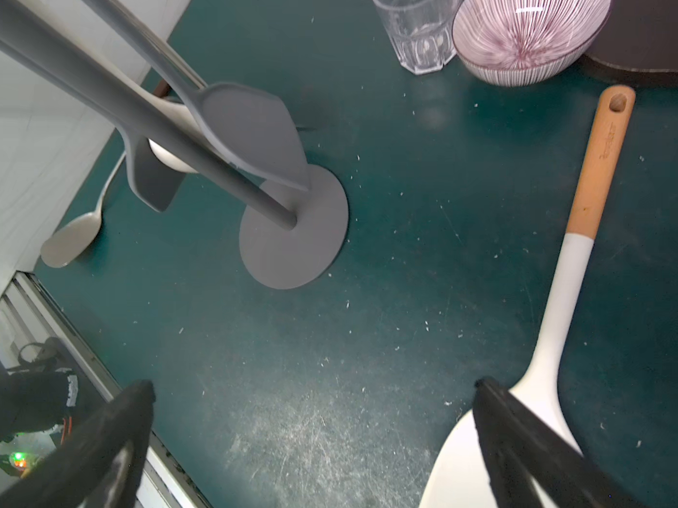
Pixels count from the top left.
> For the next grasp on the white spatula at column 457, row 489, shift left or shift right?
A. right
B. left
A
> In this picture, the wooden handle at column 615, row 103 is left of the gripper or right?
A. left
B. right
B
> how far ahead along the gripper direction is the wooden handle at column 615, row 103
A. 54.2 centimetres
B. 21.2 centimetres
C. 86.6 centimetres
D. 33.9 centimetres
B
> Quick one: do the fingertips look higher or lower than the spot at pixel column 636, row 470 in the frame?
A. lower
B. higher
B
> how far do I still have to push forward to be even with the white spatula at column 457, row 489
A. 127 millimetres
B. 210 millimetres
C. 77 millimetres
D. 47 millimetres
D
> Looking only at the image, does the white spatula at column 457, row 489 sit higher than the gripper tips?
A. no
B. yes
A
